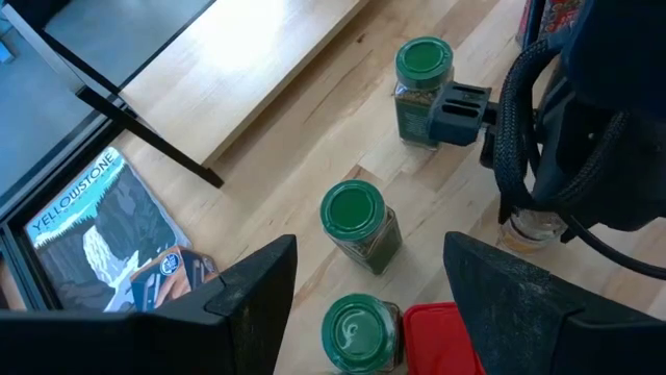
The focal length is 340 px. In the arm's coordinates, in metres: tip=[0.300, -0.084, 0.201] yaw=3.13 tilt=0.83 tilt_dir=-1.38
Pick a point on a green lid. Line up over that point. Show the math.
Green lid: pixel (359, 326)
Where the gripper would land: (393, 303)
Offset right in the image ~ -0.019 m
Offset up in the image ~ -0.015 m
Image right, in the arm's axes = (cos(yaw), sin(yaw)) = (cos(3.13), sin(3.13)) = (-1.000, 0.012)
Image up, in the arm's axes = (-sin(yaw), cos(yaw)) = (-0.012, -1.000)
Move = offset right * image right + offset up * image up = -0.019 * (-1.000, 0.012) + (-0.015) * (-0.012, -1.000) = (0.019, 0.015) m
Target = tip + move = (0.300, -0.084) + (0.019, 0.015) = (0.319, -0.069) m
Length of the move = sqrt(0.019**2 + 0.015**2) = 0.024 m
Already lined up (within 0.02 m)? 0.024 >= 0.02, so no
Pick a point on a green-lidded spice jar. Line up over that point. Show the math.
Green-lidded spice jar: pixel (359, 220)
Where the gripper would land: (393, 303)
Offset right in the image ~ -0.017 m
Offset up in the image ~ 0.050 m
Image right, in the arm's axes = (cos(yaw), sin(yaw)) = (cos(3.13), sin(3.13)) = (-1.000, 0.012)
Image up, in the arm's axes = (-sin(yaw), cos(yaw)) = (-0.012, -1.000)
Move = offset right * image right + offset up * image up = -0.017 * (-1.000, 0.012) + 0.050 * (-0.012, -1.000) = (0.016, -0.050) m
Target = tip + move = (0.300, -0.084) + (0.016, -0.050) = (0.316, -0.134) m
Length of the move = sqrt(0.016**2 + (-0.050)**2) = 0.052 m
Already lined up (within 0.02 m)? 0.052 >= 0.02, so no
